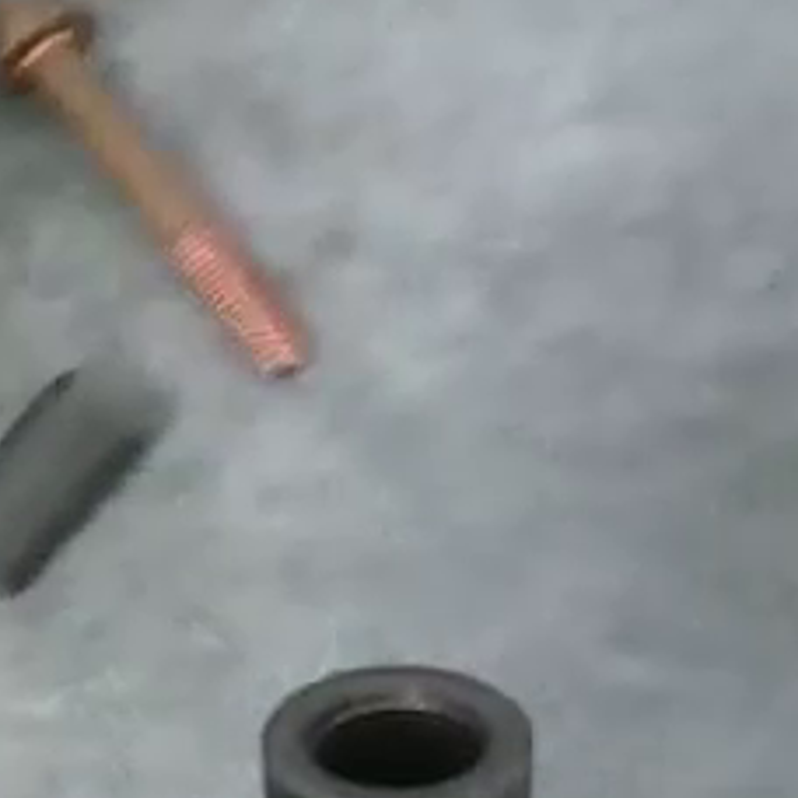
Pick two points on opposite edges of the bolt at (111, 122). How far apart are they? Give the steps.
Physical span ~ 7.1 cm
Edges: (6, 2), (304, 342)
Span in the image = sqrt((304 - 6)**2 + (342 - 2)**2) = 452 px
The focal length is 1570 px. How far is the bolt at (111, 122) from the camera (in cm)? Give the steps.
Depth = focal length * physical span / span in the image = 1570 * 7.1 / 452 = 24.7 cm
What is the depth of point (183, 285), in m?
0.27
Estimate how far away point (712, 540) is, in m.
0.26
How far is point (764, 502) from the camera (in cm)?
26.5
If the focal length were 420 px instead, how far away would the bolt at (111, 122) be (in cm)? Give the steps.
Depth = focal length * physical span / span in the image = 420 * 7.1 / 452 = 6.6 cm
